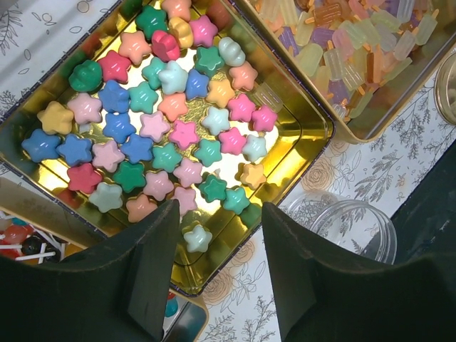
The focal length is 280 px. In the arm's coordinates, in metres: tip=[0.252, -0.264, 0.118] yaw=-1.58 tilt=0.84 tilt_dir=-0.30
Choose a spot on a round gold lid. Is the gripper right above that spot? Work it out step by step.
Round gold lid: at (445, 83)
Spot straight below the gripper: (191, 187)
Gap right in the picture ~ 0.277 m
Gap up in the picture ~ 0.103 m
Picture right, in the arm's axes = (cos(yaw), sin(yaw)) = (cos(-1.58), sin(-1.58)) = (-0.009, -1.000)
Picture up, in the arm's axes = (-sin(yaw), cos(yaw)) = (1.000, -0.009)
Move = gap right * picture right + gap up * picture up = 0.277 * (-0.009, -1.000) + 0.103 * (1.000, -0.009) = (0.101, -0.278) m
Goal = tip + move = (0.252, -0.264) + (0.101, -0.278) = (0.353, -0.542) m
Length of the move = sqrt(0.101**2 + (-0.278)**2) = 0.296 m
Lined up (within 0.02 m)? 0.296 >= 0.02, so no
